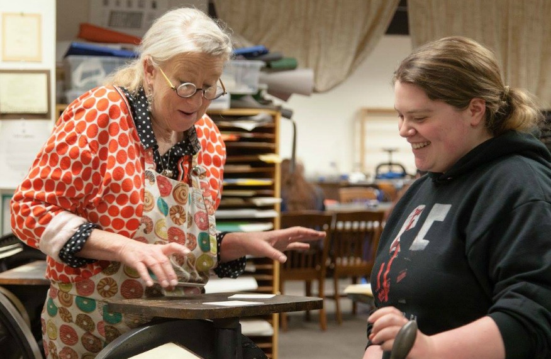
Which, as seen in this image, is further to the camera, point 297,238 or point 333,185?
point 333,185

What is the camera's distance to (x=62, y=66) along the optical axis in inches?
147

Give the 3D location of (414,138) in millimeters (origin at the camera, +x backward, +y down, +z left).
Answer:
(-1419, -84, -286)

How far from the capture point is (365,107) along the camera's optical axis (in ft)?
37.4

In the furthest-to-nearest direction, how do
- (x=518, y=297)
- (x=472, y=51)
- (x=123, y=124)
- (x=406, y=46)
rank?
1. (x=406, y=46)
2. (x=123, y=124)
3. (x=472, y=51)
4. (x=518, y=297)

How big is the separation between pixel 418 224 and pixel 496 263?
24 centimetres

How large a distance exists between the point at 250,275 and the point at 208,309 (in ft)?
8.11

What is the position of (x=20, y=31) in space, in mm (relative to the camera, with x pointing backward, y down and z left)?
(-3242, -696, 1201)

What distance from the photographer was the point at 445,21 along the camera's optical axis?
560 cm

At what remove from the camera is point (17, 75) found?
324cm

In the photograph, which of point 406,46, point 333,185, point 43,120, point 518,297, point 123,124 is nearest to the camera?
point 518,297

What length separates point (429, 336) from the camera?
3.77 feet

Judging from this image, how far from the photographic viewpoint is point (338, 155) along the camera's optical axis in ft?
37.6

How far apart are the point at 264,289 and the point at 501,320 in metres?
2.76

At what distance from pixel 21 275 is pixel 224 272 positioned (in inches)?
33.6

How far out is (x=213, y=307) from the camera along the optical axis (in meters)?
1.43

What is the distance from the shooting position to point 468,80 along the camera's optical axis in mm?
1348

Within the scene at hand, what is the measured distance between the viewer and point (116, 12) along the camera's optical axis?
4.39 meters

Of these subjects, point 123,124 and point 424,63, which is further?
point 123,124

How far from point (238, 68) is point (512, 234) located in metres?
2.66

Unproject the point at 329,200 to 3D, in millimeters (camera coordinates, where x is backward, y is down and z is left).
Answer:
(-9281, 280, -725)

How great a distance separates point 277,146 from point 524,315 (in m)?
2.74

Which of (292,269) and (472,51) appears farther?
(292,269)
